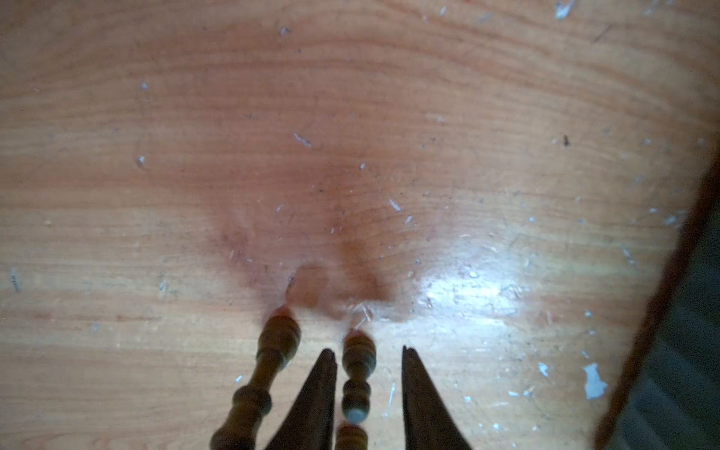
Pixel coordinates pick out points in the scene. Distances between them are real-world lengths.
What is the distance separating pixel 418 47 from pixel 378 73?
0.01m

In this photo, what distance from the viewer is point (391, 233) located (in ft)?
0.32

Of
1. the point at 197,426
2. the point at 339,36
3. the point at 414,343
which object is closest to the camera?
the point at 339,36

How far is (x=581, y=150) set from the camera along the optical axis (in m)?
0.09

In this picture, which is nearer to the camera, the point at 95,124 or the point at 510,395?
the point at 95,124

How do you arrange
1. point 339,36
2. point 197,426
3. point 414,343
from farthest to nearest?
point 197,426, point 414,343, point 339,36

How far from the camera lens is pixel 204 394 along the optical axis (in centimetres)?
12.6

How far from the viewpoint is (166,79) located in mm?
85

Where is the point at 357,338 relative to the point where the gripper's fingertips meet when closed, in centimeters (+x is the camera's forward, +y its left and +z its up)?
(1.7, 0.3, 0.0)

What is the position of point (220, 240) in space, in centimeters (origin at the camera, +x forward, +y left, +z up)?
(10.1, 5.8, -0.9)

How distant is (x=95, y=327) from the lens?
11.7cm

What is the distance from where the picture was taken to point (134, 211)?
9.9 centimetres

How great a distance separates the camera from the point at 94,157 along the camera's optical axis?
9.4 cm

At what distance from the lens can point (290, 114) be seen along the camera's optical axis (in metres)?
0.09

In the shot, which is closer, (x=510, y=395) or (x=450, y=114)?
(x=450, y=114)

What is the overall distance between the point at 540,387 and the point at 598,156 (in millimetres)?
98

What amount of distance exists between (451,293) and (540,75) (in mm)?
78

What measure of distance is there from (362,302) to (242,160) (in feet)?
0.23

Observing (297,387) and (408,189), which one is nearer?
(408,189)

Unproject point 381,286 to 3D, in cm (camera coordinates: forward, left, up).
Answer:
(10.5, -0.7, -2.7)

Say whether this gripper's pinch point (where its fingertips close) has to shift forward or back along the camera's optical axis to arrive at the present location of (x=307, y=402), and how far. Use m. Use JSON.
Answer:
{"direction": "back", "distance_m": 0.027}

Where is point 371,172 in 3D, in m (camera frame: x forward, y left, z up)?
(0.091, -0.003, 0.015)

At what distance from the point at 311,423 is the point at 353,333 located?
51mm

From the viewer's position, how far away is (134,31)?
3.20 inches

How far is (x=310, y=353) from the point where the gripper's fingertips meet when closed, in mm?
33

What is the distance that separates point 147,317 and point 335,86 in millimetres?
125

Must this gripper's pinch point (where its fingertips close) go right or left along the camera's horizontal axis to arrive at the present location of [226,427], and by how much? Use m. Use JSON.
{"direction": "left", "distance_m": 0.040}
